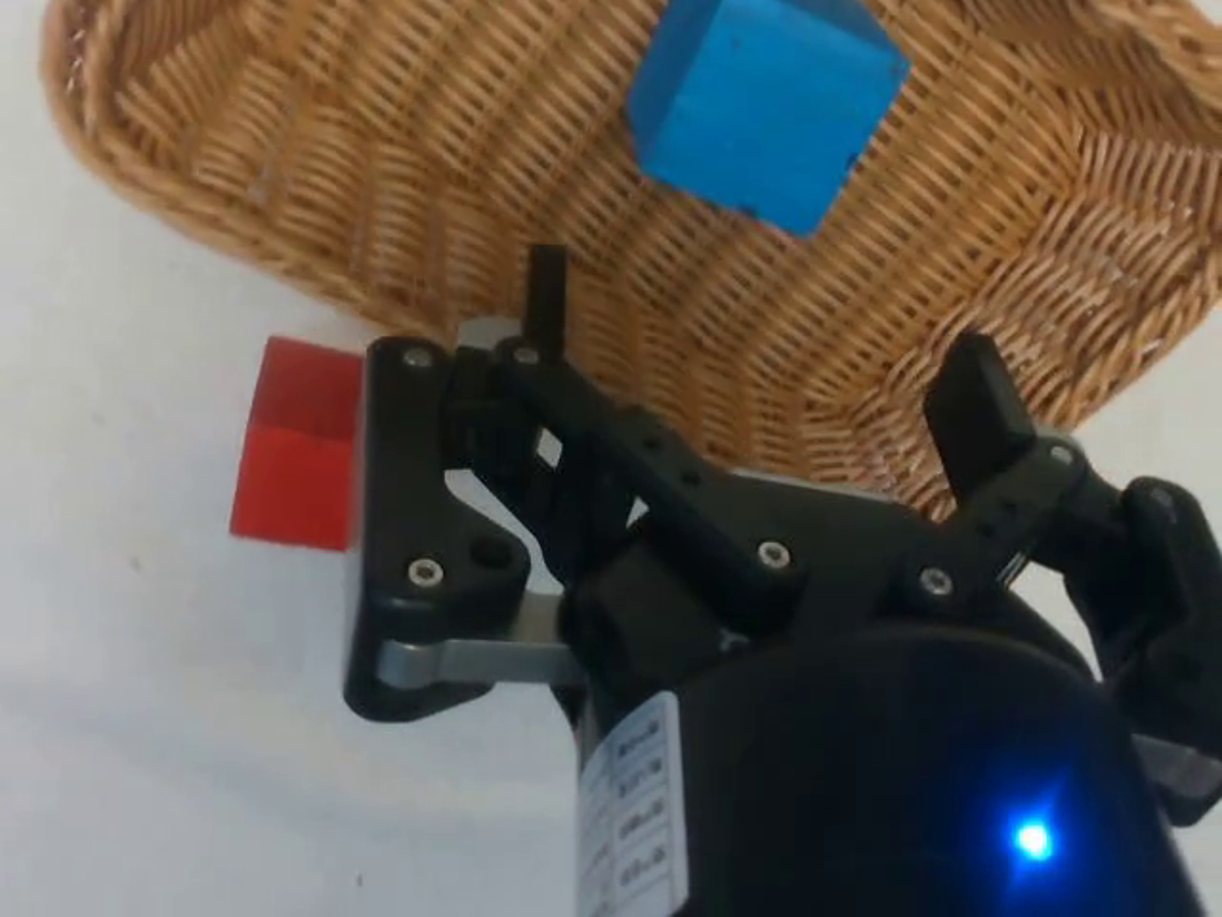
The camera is 33.4 centimeters above the work surface.
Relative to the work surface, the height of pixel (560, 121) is 1.6 centimeters.
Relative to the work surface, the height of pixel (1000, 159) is 1.6 centimeters.
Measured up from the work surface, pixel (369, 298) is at 6.6 centimeters.
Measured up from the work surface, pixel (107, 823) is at 0.0 centimeters.
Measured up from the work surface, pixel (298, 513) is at 4.9 centimeters.
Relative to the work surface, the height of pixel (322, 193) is 4.4 centimeters.
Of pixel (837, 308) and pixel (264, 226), pixel (264, 226) is higher.
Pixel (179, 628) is 0.0 centimeters above the work surface.
